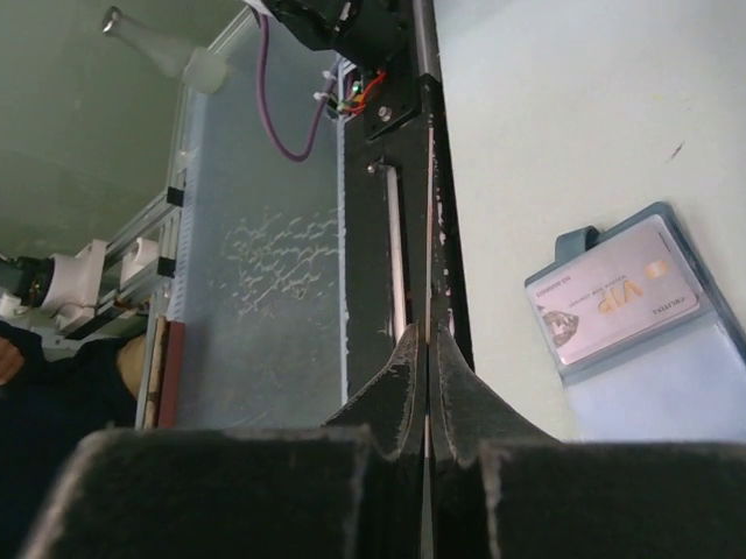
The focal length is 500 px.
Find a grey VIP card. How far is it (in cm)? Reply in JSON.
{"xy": [619, 291], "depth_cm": 29.6}
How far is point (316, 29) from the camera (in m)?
0.44
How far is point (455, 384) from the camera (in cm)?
9.7
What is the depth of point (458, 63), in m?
0.46
